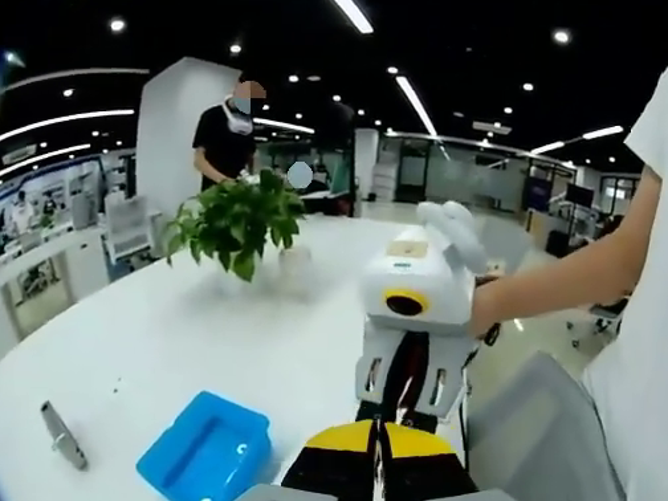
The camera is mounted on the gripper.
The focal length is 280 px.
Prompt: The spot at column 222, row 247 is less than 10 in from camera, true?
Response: no

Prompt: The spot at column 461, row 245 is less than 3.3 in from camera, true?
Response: no

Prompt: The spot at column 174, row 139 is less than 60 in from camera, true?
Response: no

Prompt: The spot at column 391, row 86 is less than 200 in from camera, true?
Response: yes

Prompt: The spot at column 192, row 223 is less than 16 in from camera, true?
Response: no

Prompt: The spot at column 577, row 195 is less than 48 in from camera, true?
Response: no

